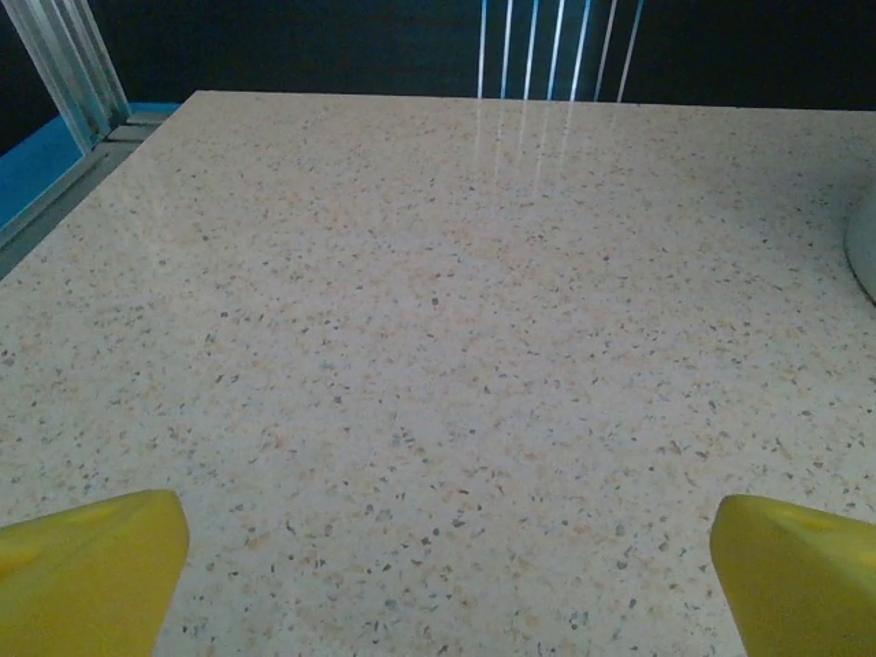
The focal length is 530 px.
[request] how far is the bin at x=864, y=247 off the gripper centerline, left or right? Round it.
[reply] right by 21 centimeters
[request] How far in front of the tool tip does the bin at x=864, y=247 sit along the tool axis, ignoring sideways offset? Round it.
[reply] about 19 centimeters
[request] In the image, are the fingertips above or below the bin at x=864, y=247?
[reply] below
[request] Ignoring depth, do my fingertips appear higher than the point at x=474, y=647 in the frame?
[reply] yes
